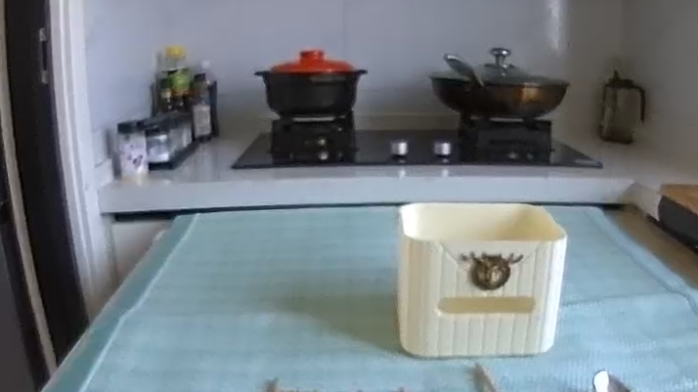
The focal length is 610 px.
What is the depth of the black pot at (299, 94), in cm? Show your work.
Actual size ≈ 19.9 cm
Edge pixels: (266, 94), (356, 92)
Size in the image = √((356 - 266)² + (94 - 92)²) = 90 px
Distance from the camera = focal length × actual size / size in the image = 610 × 19.9 / 90 = 134.9 cm
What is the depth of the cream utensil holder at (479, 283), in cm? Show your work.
Actual size ≈ 16.3 cm
Edge pixels: (398, 280), (561, 280)
Size in the image = 561 - 398 = 163 px
Distance from the camera = focal length × actual size / size in the image = 610 × 16.3 / 163 = 61.0 cm
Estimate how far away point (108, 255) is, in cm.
109.5
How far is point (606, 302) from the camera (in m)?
0.73
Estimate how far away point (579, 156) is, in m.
1.27
